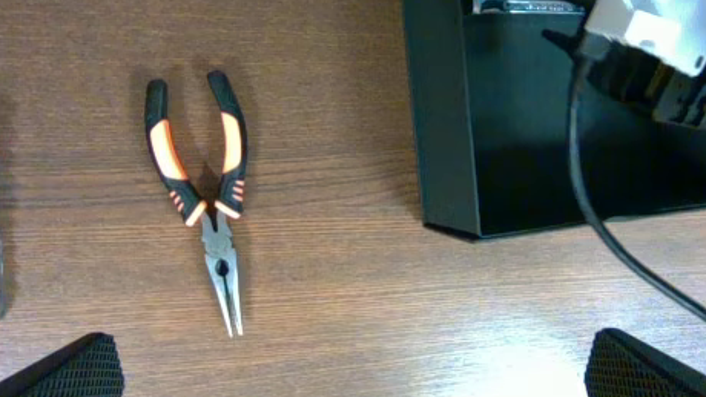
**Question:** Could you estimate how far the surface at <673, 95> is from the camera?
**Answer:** 24 centimeters from the camera.

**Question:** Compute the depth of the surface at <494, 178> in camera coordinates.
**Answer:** 36 centimeters from the camera.

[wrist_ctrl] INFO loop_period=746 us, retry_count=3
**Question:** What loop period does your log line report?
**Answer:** 746 us

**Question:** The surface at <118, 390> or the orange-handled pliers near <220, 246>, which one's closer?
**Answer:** The surface at <118, 390> is nearer the lens.

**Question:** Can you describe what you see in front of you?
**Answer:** I see a wooden surface with a pair of needle-nose pliers lying on the left, its black and orange handles spread apart. On the upper right is a dark open box, with a white and black object and a dark cable over it. Two black ridged gripper fingers show at the bottom corners.

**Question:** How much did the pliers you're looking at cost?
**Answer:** I can't tell what the pliers cost from this photo.

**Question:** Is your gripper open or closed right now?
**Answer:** It is open, with the two fingers far apart at the bottom corners of the view.

